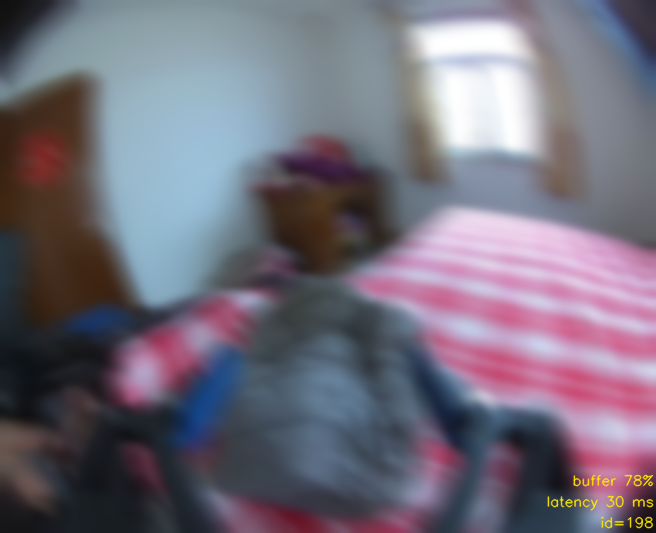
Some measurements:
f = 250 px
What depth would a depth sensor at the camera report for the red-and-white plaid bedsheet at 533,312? 39.7 centimetres
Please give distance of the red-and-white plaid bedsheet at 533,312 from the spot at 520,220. 92.3 centimetres
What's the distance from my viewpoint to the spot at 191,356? 45.2 centimetres
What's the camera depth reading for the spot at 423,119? 172.5 centimetres
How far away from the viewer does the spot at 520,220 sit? 98.6 centimetres
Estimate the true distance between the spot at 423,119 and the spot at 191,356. 232.8 centimetres
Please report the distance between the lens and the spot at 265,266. 174.2 centimetres
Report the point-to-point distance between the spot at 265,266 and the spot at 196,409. 170.9 centimetres
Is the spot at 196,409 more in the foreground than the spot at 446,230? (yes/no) Yes
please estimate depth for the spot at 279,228 193.3 centimetres
